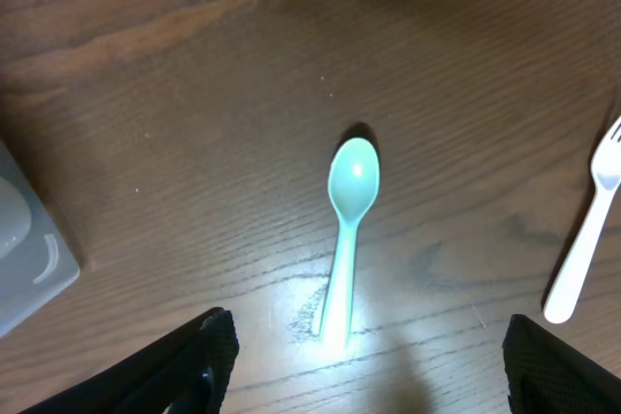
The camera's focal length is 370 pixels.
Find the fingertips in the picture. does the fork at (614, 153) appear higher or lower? higher
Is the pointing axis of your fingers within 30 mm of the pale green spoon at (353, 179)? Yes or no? yes
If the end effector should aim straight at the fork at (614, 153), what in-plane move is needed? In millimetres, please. right by 164 mm / up by 1 mm
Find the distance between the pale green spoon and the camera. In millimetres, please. about 239 mm
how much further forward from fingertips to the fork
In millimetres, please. about 165 mm
